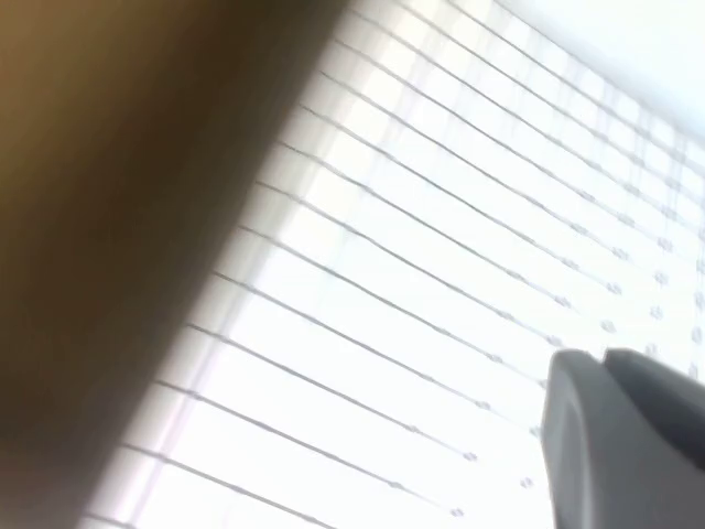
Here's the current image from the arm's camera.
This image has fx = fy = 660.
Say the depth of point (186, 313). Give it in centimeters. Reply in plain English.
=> From the viewpoint of this photo, point (186, 313) is 42.6 centimeters away.
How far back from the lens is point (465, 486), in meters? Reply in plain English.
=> Point (465, 486) lies at roughly 0.454 meters from the camera.
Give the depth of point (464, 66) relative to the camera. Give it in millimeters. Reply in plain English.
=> In this image, the depth of point (464, 66) is roughly 613 millimeters.
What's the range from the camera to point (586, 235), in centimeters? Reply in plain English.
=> The distance from the camera to point (586, 235) is 59.0 centimeters.
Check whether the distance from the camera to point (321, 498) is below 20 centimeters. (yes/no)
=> no
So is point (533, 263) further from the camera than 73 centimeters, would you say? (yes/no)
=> no
